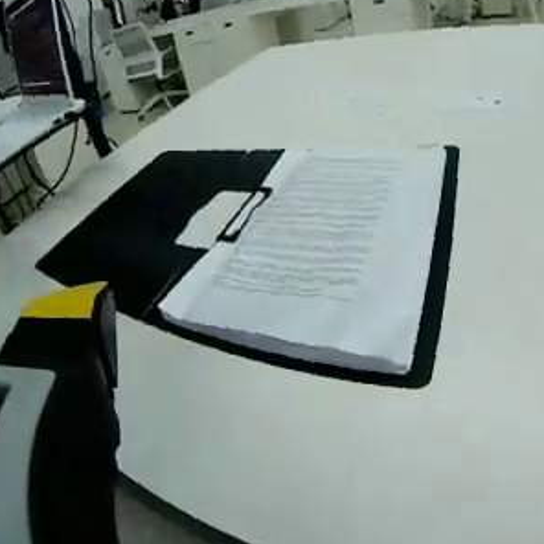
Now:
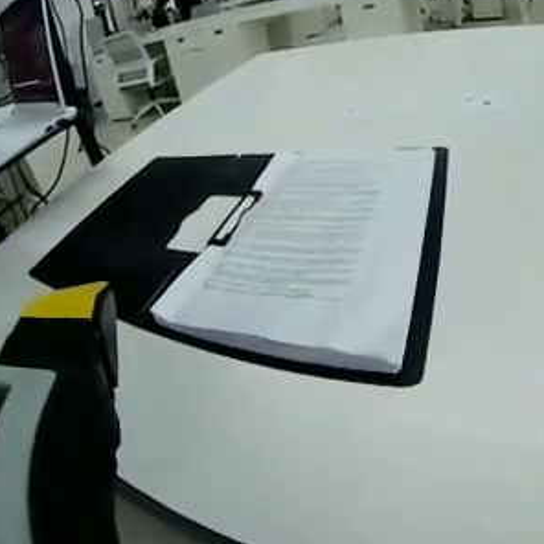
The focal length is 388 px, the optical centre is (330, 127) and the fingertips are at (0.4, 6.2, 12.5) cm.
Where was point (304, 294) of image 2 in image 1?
[313, 294]
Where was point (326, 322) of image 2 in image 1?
[335, 322]
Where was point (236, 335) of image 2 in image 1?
[244, 333]
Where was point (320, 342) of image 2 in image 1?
[329, 342]
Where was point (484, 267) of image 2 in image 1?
[494, 269]
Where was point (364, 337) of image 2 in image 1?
[373, 337]
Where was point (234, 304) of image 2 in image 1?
[243, 302]
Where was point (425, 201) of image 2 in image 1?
[436, 200]
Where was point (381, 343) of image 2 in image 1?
[390, 344]
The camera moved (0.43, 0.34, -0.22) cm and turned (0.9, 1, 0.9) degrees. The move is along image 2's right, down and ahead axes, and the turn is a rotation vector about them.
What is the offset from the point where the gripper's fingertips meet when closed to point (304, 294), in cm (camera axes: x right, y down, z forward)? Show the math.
Match in image 1: (313, 294)
Lens distortion: too large to triangulate
Depth ≈ 28.9 cm
Right of the camera ≈ -2.1 cm
Down from the camera ≈ 13.4 cm
Offset = (right, down, depth) − fingertips = (-2.1, 13.4, 28.9) − (0.4, 6.2, 12.5) = (-2.5, 7.2, 16.4) cm
Is that point where the fingertips would close? no
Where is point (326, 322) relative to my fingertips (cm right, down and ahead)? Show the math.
Match in image 1: (335, 322)
Lens distortion: too large to triangulate
Depth ≈ 25.8 cm
Right of the camera ≈ -0.3 cm
Down from the camera ≈ 14.2 cm
Offset = (right, down, depth) − fingertips = (-0.3, 14.2, 25.8) − (0.4, 6.2, 12.5) = (-0.7, 8.0, 13.3) cm
Is that point where the fingertips would close? no
